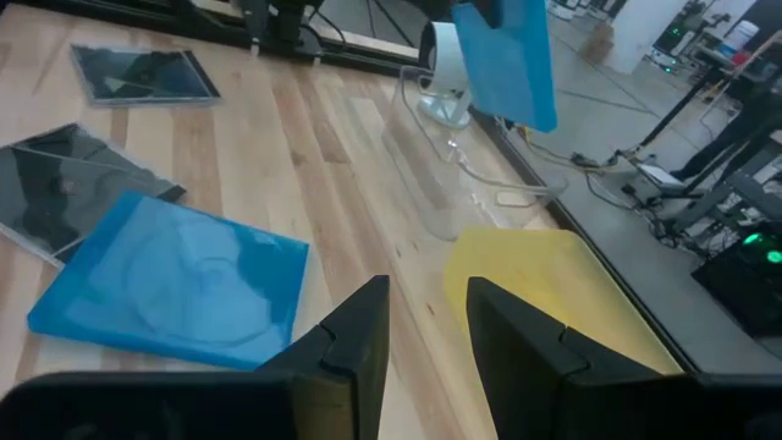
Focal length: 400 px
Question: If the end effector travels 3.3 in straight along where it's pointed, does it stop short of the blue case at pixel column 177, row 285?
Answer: Yes

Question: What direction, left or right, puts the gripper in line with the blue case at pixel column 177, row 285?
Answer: Left

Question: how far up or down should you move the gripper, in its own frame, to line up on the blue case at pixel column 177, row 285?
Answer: 4.0 in down

